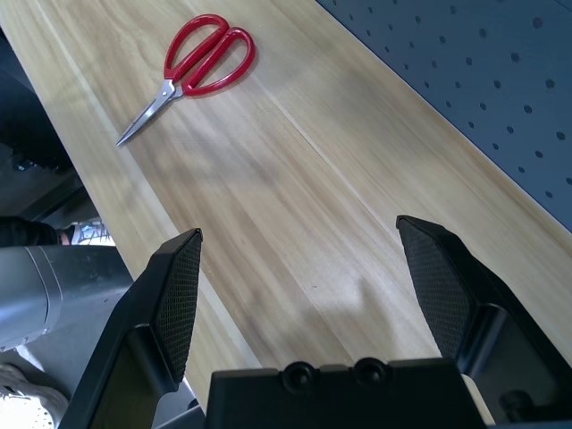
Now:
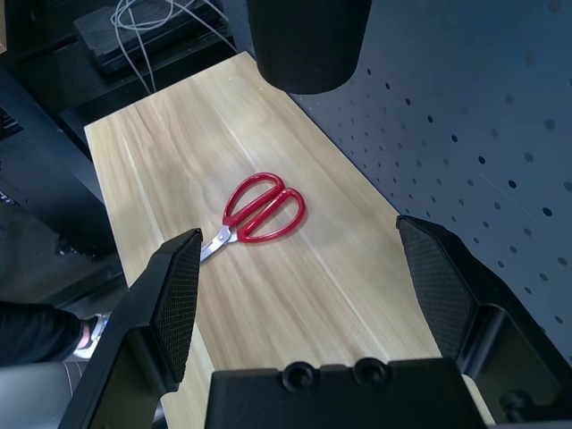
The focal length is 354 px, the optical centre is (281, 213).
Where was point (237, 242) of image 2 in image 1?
[183, 96]
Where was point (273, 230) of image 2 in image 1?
[220, 77]
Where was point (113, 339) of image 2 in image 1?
on the gripper
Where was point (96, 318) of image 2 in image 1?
[72, 227]
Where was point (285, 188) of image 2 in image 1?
[230, 28]
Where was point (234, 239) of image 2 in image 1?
[179, 93]
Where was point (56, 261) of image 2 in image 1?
[18, 178]
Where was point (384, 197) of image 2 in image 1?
[343, 24]
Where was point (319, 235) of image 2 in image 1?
[273, 76]
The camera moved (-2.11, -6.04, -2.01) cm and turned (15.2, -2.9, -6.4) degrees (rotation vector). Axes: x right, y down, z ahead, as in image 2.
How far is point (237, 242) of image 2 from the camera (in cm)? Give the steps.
In image 1: (183, 96)
Lens distortion: small
With the camera's turn undone = (183, 96) rotated by (-15.2, 2.9, 6.4) degrees = (214, 186)
Parallax in y = 186 − 242 = -56 px
Pixels from centre = 186 − 213 = -27 px
Depth = (focal length × move down − pixels from centre × move ahead) / parallax = (354 × (-6.04) − (-27) × (-2.01)) / (-56) = (-2138.16 − 54.27) / (-56) = -2192.43 / (-56) = 39.2 cm
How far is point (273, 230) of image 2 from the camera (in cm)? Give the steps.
In image 1: (220, 77)
Lens distortion: small
With the camera's turn undone = (220, 77) rotated by (-15.2, 2.9, 6.4) degrees = (251, 173)
Parallax in y = 173 − 230 = -57 px
Pixels from centre = 173 − 213 = -40 px
Depth = (focal length × move down − pixels from centre × move ahead) / parallax = (354 × (-6.04) − (-40) × (-2.01)) / (-57) = (-2138.16 − 80.4) / (-57) = -2218.56 / (-57) = 38.9 cm
